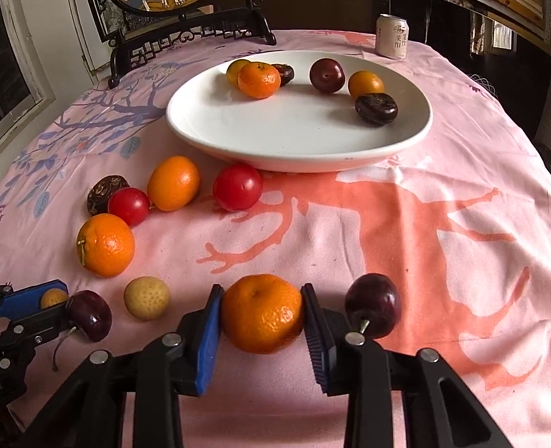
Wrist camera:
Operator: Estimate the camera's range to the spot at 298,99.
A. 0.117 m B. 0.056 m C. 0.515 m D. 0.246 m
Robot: D.
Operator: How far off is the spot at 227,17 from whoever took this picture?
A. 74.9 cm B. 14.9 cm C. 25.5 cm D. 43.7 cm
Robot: D.
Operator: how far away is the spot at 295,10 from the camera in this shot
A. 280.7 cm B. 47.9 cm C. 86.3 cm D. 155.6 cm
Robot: C.
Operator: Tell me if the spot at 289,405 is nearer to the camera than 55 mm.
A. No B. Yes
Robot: A.
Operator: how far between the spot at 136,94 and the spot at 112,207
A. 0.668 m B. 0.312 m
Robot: B.
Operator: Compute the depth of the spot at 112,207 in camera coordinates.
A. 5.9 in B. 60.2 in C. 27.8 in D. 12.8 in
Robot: A.
